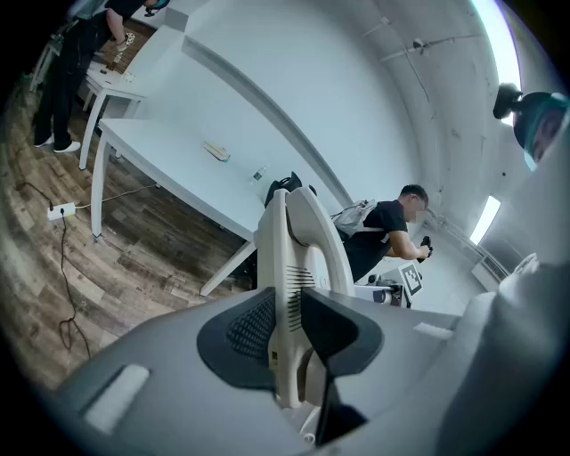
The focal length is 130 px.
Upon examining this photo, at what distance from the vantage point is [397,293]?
0.19 m

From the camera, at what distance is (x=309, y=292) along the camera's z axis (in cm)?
10.1

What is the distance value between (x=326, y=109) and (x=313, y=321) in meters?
1.83

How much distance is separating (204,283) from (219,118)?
5.289 ft

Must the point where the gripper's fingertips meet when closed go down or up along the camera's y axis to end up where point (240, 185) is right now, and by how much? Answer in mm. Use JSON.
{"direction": "up", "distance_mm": 357}

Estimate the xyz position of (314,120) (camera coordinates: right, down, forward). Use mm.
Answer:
(306, -1169, 1247)

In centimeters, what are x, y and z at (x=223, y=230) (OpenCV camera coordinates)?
(-79.2, 5.0, 157.1)

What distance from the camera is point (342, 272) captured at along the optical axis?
0.366 feet

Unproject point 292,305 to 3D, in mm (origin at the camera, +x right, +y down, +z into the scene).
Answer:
(5, 72, 110)

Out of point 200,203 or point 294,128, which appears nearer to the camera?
point 200,203

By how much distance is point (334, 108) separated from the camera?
47.49 inches

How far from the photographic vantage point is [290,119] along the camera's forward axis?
1.20 m

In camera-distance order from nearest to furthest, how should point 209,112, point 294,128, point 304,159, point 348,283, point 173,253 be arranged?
point 348,283, point 173,253, point 209,112, point 294,128, point 304,159

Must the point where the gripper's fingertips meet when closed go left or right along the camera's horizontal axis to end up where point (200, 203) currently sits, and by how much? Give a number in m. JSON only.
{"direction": "left", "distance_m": 0.364}

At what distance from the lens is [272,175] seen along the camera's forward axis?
63.25 inches

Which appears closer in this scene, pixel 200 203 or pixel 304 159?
pixel 200 203

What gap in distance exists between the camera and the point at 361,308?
7.0 cm

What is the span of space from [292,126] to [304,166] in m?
0.52

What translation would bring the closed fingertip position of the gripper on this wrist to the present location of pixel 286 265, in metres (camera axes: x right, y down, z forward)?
(-0.009, -0.018, 0.008)

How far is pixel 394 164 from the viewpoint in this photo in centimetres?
175.9

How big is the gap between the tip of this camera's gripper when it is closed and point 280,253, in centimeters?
3.4

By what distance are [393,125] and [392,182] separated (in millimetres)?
944

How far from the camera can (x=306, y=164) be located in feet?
5.37

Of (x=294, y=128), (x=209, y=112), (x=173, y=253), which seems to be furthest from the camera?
(x=294, y=128)

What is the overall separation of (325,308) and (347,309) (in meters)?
0.02

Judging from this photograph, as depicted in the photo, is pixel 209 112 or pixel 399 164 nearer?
pixel 209 112

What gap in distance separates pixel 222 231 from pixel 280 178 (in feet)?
3.19
